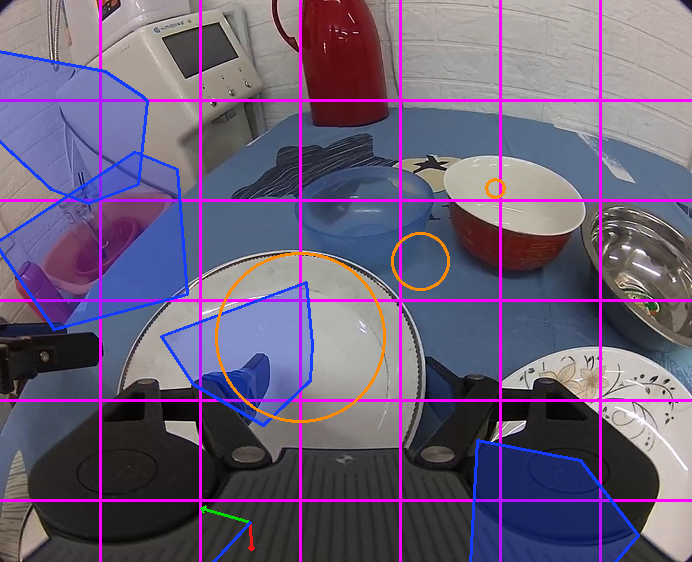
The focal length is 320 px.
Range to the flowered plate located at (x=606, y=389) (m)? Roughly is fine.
Measured from the camera, the flowered plate located at (x=606, y=389) is 0.13 m away.
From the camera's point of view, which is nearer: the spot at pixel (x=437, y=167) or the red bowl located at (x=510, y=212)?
Between the spot at pixel (x=437, y=167) and the red bowl located at (x=510, y=212), the one that comes first in depth is the red bowl located at (x=510, y=212).
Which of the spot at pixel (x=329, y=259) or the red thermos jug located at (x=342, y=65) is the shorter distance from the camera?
Comparing how far the spot at pixel (x=329, y=259) and the red thermos jug located at (x=342, y=65) are from the camera, the nearer is the spot at pixel (x=329, y=259).
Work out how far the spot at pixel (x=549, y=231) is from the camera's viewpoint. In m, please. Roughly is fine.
The spot at pixel (x=549, y=231) has a depth from the camera of 0.21 m.
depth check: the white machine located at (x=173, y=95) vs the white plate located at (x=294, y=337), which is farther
From the camera's viewpoint, the farther of the white machine located at (x=173, y=95) and the white plate located at (x=294, y=337) is the white machine.
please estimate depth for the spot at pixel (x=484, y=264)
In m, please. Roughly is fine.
The spot at pixel (x=484, y=264) has a depth from the camera of 0.23 m.
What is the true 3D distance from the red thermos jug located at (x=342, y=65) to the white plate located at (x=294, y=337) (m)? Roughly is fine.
The distance separating the red thermos jug located at (x=342, y=65) and the white plate located at (x=294, y=337) is roughly 0.45 m.
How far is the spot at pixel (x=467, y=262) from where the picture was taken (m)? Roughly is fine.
The spot at pixel (x=467, y=262) appears at a camera distance of 0.23 m.
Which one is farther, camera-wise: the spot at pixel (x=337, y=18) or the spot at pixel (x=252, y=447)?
Of the spot at pixel (x=337, y=18) and the spot at pixel (x=252, y=447), the more remote from the camera is the spot at pixel (x=337, y=18).
